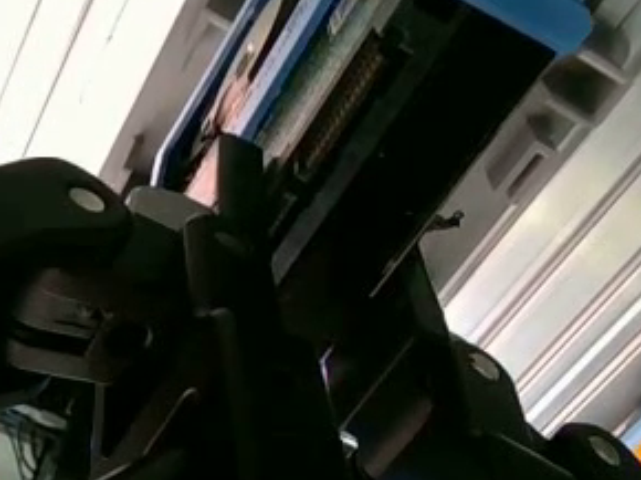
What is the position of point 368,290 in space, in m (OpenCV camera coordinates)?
(0.007, 0.008, 0.142)

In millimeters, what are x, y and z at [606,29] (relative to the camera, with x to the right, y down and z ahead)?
(140, -103, 455)

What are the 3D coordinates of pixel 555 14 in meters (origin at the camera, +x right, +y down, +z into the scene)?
(0.031, -0.030, 0.123)

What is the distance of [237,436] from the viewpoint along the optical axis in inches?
3.15

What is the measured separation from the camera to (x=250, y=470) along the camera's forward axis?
0.253 feet

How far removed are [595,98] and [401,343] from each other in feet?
1.09

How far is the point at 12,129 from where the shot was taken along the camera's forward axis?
1.566ft

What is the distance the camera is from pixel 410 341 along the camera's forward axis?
0.434 feet

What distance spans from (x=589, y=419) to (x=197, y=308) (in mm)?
526

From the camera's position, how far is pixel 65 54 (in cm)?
45.6

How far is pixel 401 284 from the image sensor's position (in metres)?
0.14

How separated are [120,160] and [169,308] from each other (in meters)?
0.38

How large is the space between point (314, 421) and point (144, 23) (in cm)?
39.4

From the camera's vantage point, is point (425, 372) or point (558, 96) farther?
point (558, 96)

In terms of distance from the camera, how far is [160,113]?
467 millimetres

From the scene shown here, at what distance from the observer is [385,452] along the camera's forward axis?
126mm

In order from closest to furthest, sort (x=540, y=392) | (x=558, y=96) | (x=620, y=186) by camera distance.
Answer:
(x=558, y=96) → (x=620, y=186) → (x=540, y=392)

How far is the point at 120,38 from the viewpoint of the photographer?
1.486 ft

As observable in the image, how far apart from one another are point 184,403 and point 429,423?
1.56 inches

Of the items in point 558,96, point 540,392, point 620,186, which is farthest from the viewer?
point 540,392

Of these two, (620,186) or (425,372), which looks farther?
(620,186)

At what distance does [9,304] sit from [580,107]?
0.38 metres

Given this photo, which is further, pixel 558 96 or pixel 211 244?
pixel 558 96
